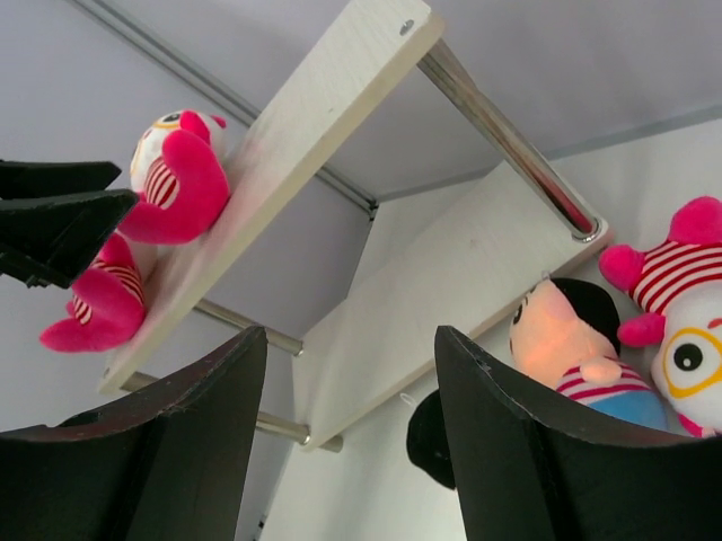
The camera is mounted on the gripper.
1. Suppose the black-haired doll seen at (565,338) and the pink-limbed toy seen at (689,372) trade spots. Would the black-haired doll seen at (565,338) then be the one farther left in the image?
no
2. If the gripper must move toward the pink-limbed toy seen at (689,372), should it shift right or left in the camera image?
right
